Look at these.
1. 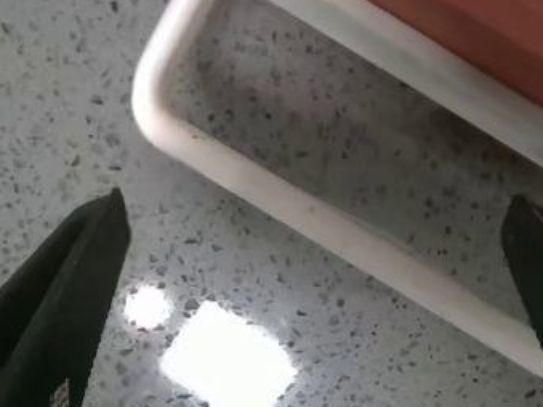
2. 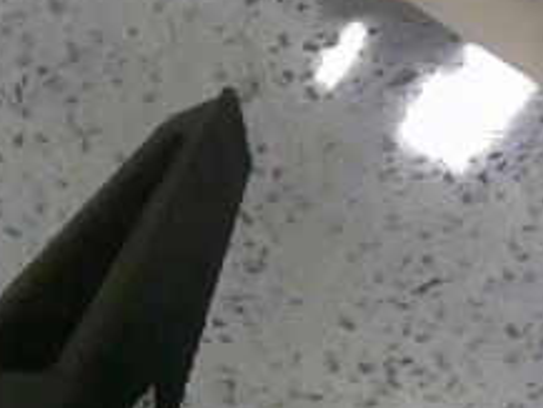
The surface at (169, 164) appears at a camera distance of 4 inches.
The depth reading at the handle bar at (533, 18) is 4 inches.
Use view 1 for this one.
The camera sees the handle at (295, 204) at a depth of 5 inches.
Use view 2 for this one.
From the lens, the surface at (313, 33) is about 6 inches away.
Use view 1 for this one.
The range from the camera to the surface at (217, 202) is 7 inches.
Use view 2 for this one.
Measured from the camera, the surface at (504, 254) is 7 inches away.
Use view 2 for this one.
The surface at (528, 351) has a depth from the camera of 7 inches.
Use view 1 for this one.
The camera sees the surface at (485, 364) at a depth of 7 inches.
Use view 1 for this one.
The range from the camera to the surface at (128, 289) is 7 inches.
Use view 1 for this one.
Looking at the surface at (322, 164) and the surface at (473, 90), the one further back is the surface at (322, 164).
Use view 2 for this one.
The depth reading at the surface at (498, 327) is 7 inches.
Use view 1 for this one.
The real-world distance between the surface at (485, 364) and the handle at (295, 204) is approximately 4 inches.
